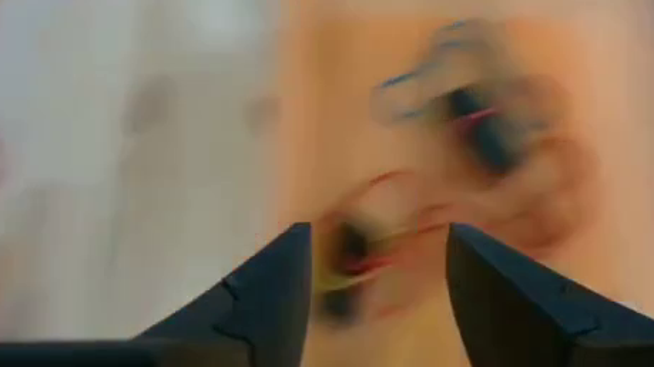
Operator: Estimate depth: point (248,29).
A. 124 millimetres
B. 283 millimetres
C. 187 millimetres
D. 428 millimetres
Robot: B.
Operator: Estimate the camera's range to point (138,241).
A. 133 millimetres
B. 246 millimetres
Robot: B.
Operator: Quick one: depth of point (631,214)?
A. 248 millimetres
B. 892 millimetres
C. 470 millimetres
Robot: A.
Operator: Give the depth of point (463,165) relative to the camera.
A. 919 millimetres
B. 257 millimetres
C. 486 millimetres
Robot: B.
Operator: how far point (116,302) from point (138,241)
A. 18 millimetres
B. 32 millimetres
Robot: B.
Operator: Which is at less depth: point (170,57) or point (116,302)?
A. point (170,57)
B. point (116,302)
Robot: B.
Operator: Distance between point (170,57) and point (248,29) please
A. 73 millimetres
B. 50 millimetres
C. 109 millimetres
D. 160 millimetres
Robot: B.
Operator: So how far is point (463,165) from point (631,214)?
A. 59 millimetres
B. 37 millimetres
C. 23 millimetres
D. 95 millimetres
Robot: D.
